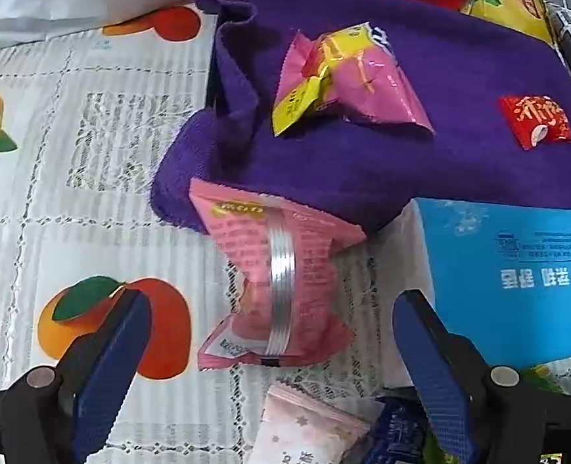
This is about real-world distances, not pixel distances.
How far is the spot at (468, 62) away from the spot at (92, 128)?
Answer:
approx. 31.7 cm
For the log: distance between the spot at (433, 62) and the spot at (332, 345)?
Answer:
approx. 25.7 cm
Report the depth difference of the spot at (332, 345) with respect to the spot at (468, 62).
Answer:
approx. -13.4 cm
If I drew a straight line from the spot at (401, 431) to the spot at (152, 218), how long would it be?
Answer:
approx. 17.0 cm
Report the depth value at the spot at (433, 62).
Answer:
approx. 31.0 cm
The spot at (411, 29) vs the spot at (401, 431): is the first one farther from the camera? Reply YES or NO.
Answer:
YES
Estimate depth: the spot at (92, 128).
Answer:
approx. 23.4 cm
